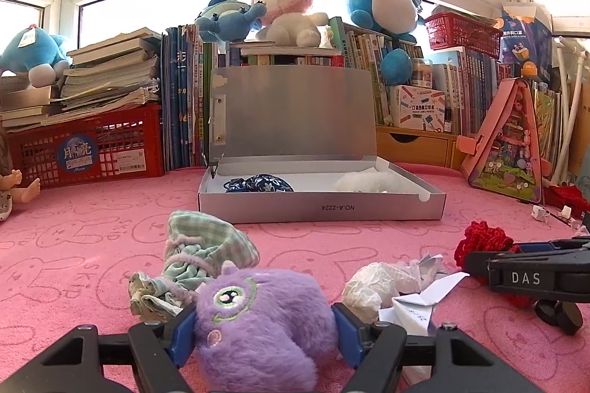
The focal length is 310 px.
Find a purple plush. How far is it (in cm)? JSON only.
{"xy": [264, 326], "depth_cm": 12.0}
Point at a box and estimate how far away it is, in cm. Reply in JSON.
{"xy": [418, 109], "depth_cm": 55.4}
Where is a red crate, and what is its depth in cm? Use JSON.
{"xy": [133, 131], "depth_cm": 51.1}
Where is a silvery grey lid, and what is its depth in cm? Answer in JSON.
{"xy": [267, 111], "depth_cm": 53.3}
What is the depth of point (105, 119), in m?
0.492
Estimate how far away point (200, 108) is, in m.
0.536
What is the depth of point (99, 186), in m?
0.505
